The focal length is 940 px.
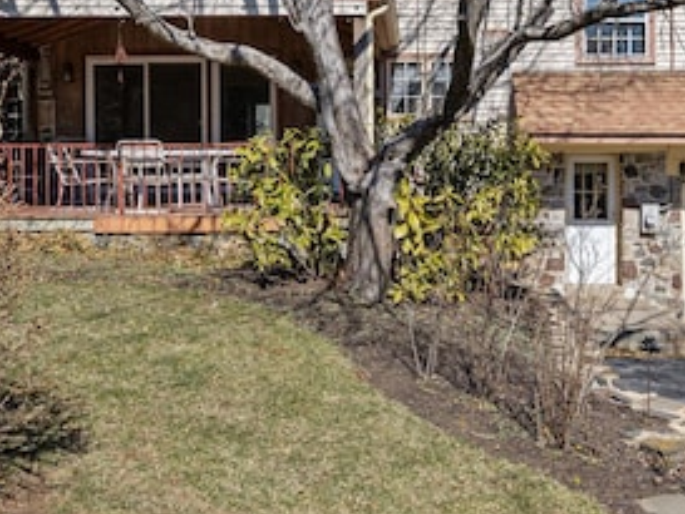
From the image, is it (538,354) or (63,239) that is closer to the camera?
(538,354)

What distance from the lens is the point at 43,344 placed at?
7.93 meters

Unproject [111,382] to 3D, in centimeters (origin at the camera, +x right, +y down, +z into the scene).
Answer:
(-167, 90, 716)

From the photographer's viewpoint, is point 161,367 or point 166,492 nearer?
point 166,492

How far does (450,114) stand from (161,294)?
346 centimetres

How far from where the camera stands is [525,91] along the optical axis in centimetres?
1412

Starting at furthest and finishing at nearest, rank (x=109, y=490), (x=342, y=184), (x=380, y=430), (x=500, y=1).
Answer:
(x=500, y=1), (x=342, y=184), (x=380, y=430), (x=109, y=490)

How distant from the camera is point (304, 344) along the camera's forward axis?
8.16m

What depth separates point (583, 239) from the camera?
45.1ft

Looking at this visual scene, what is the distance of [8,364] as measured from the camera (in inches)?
289

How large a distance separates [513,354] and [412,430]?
1.82 metres

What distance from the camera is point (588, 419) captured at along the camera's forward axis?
7198 millimetres

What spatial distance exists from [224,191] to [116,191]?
1512mm

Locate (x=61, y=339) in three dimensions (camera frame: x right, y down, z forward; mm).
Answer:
(-2313, 668, 8129)

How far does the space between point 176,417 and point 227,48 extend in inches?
185

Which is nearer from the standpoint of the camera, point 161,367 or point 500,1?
point 161,367

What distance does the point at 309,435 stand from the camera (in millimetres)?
6388

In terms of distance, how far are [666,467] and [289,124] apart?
391 inches

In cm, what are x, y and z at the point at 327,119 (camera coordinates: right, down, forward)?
(-15, -147, 996)

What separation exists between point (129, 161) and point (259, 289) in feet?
10.5

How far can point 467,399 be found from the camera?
7.33 m

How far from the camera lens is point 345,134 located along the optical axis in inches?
390

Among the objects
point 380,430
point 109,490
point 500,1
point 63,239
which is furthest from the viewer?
point 500,1
